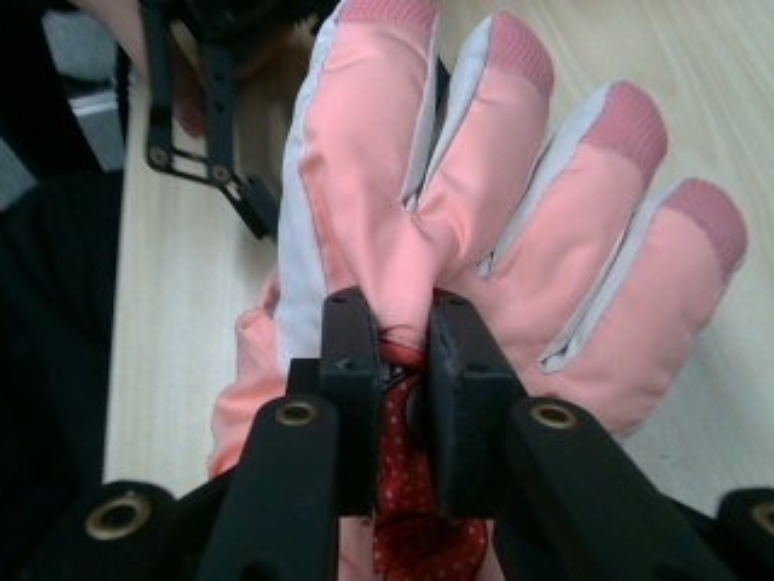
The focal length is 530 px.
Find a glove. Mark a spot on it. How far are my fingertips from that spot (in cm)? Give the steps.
Where the fingertips would meet: at (381, 330), depth ~ 11.2 cm
Glove: at (591, 265), depth ~ 10.2 cm
Forward = object depth - fingertip depth = 10.2 - 11.2 = -1.0 cm
Right of the fingertips ~ 4.0 cm
Down from the fingertips ~ -1.3 cm
Straight-line distance = sqrt(forward**2 + right**2 + down**2) = sqrt((-1.0)**2 + 4.0**2 + (-1.3)**2) = 4.3 cm
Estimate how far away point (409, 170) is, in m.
0.11
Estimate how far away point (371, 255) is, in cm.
10.1
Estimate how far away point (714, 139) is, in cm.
21.3
